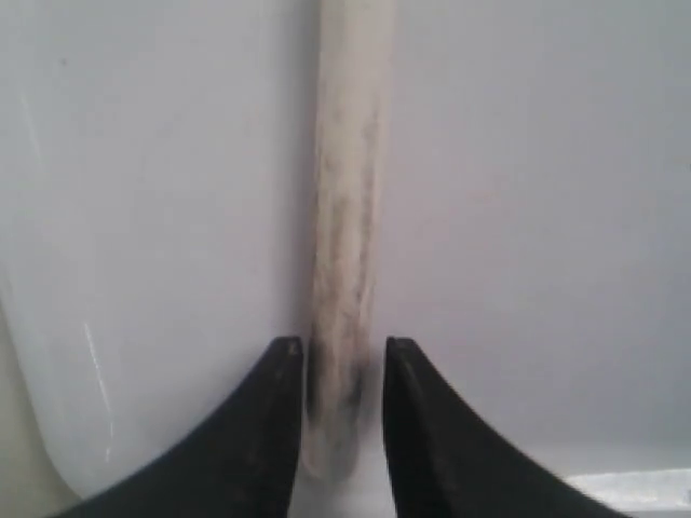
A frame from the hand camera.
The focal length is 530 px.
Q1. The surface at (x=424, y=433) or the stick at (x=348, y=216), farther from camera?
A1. The stick at (x=348, y=216)

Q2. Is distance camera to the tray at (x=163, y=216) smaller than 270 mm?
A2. Yes

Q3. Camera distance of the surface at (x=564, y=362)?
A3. ~129 mm

